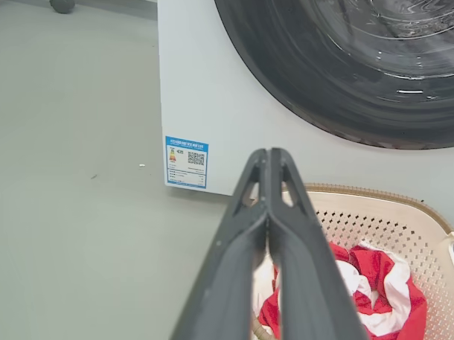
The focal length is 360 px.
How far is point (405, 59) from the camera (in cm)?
47.3
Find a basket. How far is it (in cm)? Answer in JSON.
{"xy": [384, 219], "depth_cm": 55.7}
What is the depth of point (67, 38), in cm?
107.1
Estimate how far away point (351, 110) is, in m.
0.48
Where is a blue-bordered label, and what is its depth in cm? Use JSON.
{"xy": [185, 153], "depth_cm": 61.3}
